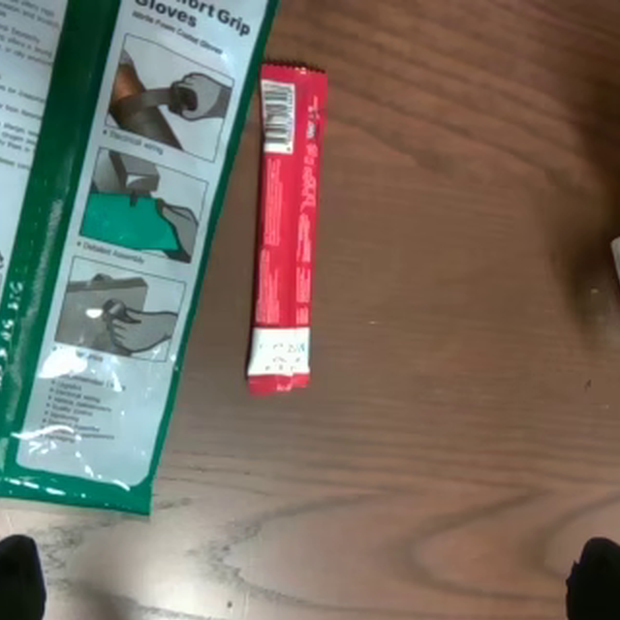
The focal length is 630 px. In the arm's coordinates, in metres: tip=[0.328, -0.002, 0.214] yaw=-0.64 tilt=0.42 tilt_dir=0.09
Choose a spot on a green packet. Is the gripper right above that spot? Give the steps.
Green packet: at (45, 233)
Spot straight below the gripper: (157, 345)
Offset right in the image ≈ -0.045 m
Offset up in the image ≈ 0.050 m
Image right, in the arm's axes = (cos(yaw), sin(yaw)) = (cos(-0.64), sin(-0.64)) = (0.802, -0.597)
Image up, in the arm's axes = (-sin(yaw), cos(yaw)) = (0.597, 0.802)
Move = offset right * image right + offset up * image up = -0.045 * (0.802, -0.597) + 0.050 * (0.597, 0.802) = (-0.006, 0.067) m
Target = tip + move = (0.328, -0.002) + (-0.006, 0.067) = (0.322, 0.065) m
Distance to move = sqrt((-0.006)^2 + 0.067^2) = 0.067 m
Lined up (within 0.02 m)? 0.067 >= 0.02, so no
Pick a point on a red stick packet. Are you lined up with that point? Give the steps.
Red stick packet: at (293, 84)
Spot straight below the gripper: (157, 345)
Offset right in the image ≈ 0.066 m
Offset up in the image ≈ 0.119 m
Image right, in the arm's axes = (cos(yaw), sin(yaw)) = (cos(-0.64), sin(-0.64)) = (0.802, -0.597)
Image up, in the arm's axes = (-sin(yaw), cos(yaw)) = (0.597, 0.802)
Move = offset right * image right + offset up * image up = 0.066 * (0.802, -0.597) + 0.119 * (0.597, 0.802) = (0.124, 0.056) m
Target = tip + move = (0.328, -0.002) + (0.124, 0.056) = (0.452, 0.054) m
Distance to move = sqrt(0.124^2 + 0.056^2) = 0.136 m
Lined up (within 0.02 m)? 0.136 >= 0.02, so no
